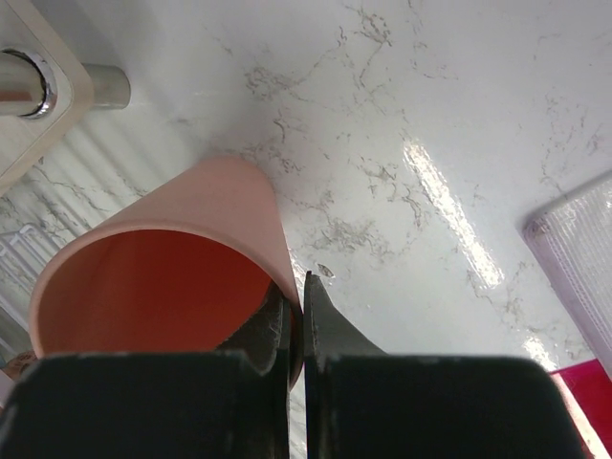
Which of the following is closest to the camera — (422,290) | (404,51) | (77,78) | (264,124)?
(77,78)

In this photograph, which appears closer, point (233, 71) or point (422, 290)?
point (233, 71)

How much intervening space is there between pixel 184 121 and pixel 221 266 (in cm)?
9.3

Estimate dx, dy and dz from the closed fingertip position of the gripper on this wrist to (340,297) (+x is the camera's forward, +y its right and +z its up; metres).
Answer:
(0.104, 0.027, -0.025)

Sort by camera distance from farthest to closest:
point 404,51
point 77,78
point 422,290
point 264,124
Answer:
point 422,290 → point 264,124 → point 404,51 → point 77,78

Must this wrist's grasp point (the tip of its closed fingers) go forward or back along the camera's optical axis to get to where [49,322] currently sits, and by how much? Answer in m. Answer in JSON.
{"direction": "back", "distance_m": 0.034}

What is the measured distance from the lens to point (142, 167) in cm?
23.9

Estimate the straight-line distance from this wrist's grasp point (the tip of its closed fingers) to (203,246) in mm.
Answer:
78

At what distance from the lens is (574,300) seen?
0.232 m

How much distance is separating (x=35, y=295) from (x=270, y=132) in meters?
0.149

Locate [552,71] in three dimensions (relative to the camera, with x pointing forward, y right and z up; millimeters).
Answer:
(192, 129, 83)

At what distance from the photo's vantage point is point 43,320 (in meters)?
0.113

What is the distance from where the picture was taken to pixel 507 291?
237 millimetres

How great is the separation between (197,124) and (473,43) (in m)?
0.159

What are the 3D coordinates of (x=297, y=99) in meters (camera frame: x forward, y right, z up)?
(0.213, -0.004, 0.074)

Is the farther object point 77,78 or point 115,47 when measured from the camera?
point 115,47

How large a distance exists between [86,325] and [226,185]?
0.073 m

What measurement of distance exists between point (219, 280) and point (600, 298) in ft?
0.755

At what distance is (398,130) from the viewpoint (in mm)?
212

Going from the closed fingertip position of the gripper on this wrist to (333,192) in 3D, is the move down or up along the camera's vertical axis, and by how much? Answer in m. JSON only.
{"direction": "up", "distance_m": 0.044}

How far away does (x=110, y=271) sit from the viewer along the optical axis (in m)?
0.147

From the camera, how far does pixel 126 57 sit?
0.216m

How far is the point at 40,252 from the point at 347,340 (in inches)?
10.94

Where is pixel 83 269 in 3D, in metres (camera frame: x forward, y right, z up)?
(0.127, -0.075, -0.013)

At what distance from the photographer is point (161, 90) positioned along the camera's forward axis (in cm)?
22.0

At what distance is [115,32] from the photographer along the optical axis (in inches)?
8.36

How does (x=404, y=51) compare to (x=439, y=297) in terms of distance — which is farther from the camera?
(x=439, y=297)
